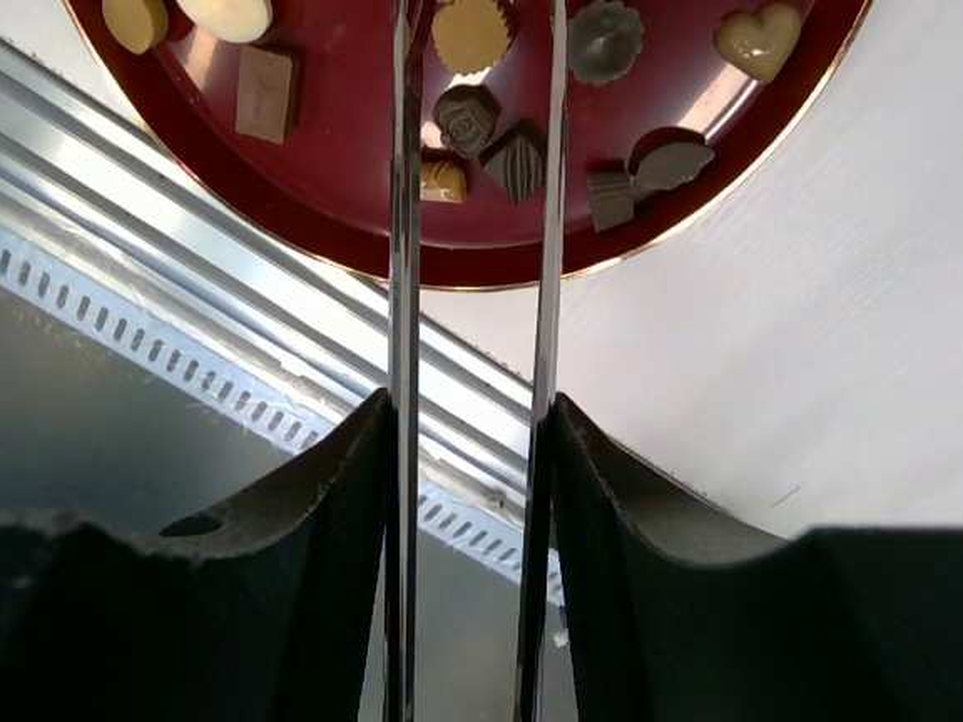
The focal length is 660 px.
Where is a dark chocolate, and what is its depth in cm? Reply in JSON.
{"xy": [467, 111], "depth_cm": 25.8}
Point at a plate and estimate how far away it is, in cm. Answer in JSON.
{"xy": [318, 188], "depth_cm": 30.0}
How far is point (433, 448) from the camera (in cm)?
37.5
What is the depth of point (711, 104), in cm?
26.0
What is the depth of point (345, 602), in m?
0.085
